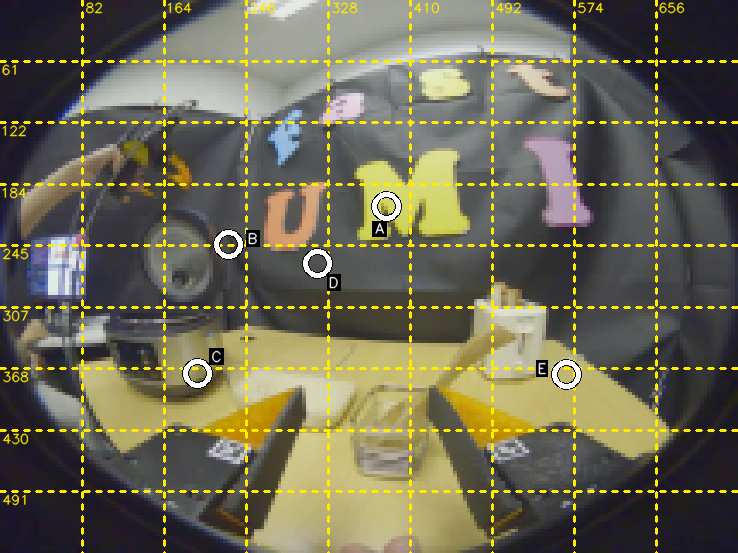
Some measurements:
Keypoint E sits 37 cm from the camera.
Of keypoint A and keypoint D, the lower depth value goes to keypoint A.
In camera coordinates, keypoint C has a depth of 35 cm.
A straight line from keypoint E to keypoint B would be 146 cm long.
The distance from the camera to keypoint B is 116 cm.
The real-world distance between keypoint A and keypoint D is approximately 33 cm.
